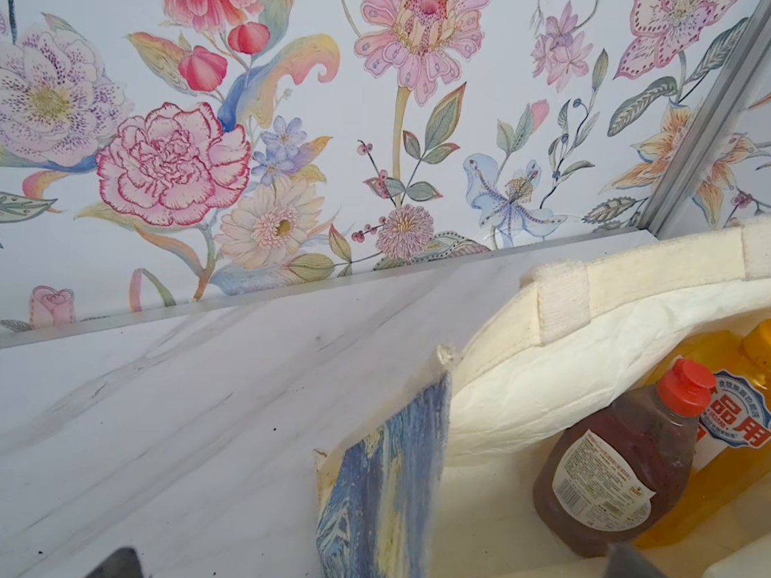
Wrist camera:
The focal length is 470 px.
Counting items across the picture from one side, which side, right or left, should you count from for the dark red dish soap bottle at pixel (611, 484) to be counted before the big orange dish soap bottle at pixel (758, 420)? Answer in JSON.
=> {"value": "left"}
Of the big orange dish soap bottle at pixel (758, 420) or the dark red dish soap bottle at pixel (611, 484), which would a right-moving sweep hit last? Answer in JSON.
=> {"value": "the big orange dish soap bottle"}
